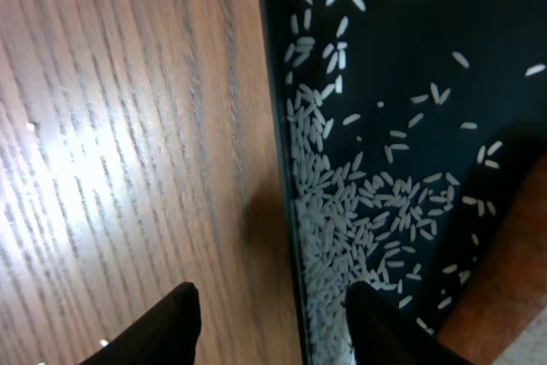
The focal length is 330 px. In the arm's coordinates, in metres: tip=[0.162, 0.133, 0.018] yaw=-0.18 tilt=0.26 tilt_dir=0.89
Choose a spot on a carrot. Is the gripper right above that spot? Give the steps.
Carrot: pixel (541, 244)
Where the gripper would land: (255, 244)
Error right in the picture ≈ 0.107 m
Error up in the picture ≈ 0.005 m
Picture right, in the arm's axes = (cos(yaw), sin(yaw)) = (cos(-0.18), sin(-0.18)) = (0.984, -0.179)
Picture up, in the arm's axes = (-sin(yaw), cos(yaw)) = (0.179, 0.984)
Move = error right × picture right + error up × picture up = 0.107 × (0.984, -0.179) + 0.005 × (0.179, 0.984) = (0.106, -0.014) m
New position = tip + move = (0.162, 0.133) + (0.106, -0.014) = (0.268, 0.119) m
Length of the move = √(0.106² + (-0.014)²) = 0.107 m
Lined up (within 0.02 m)? 0.107 ≥ 0.02, so no
